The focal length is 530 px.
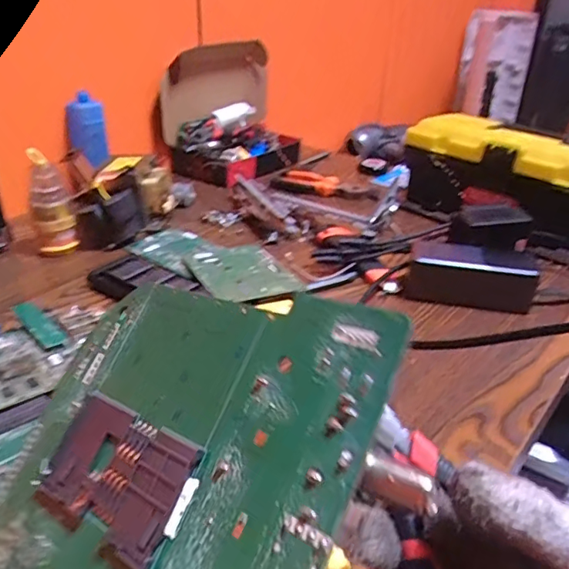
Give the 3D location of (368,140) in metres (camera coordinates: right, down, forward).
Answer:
(0.180, -0.306, 1.132)

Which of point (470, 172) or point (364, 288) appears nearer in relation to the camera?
point (364, 288)

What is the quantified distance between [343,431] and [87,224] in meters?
0.591

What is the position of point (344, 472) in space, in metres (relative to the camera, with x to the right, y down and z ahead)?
(0.013, 0.040, 0.112)

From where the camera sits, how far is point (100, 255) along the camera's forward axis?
63.1 cm

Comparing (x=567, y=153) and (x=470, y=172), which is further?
(x=470, y=172)

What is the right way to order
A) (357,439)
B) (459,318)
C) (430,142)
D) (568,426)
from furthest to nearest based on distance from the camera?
(568,426) → (430,142) → (459,318) → (357,439)

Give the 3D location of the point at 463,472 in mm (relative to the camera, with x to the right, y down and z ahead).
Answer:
(71, 74, 209)

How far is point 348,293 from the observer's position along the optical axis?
23.41 inches

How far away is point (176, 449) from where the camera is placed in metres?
0.139

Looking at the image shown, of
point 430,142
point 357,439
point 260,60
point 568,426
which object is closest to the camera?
point 357,439

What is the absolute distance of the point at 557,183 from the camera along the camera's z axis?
23.39 inches

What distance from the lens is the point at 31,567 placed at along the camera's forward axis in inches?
5.83

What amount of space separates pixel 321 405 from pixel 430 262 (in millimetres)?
449

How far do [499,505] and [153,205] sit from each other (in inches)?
22.81

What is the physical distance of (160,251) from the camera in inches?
25.27

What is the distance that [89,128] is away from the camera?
710 mm

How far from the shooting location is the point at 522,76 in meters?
1.153

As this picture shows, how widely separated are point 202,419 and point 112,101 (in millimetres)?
843

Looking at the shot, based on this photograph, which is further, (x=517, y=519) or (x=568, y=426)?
(x=568, y=426)

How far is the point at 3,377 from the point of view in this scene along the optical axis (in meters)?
0.406

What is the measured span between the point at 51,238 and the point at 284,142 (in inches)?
17.29
